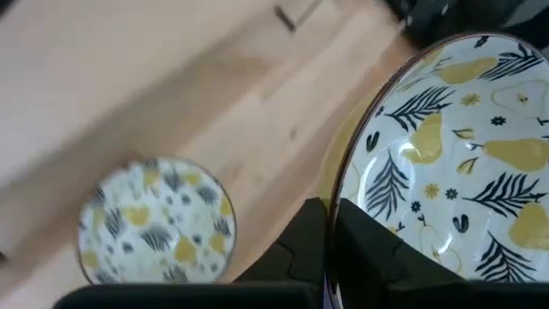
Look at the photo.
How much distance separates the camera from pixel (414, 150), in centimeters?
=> 14.2 cm.
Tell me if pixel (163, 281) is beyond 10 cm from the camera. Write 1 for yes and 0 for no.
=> 1
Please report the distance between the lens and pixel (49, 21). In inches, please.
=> The camera is 13.4 in from pixel (49, 21).
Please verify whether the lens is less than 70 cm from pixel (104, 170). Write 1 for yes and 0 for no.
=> 1
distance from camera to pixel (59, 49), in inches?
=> It's roughly 13.3 in from the lens.
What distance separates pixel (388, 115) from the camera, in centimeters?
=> Around 13.1 cm.
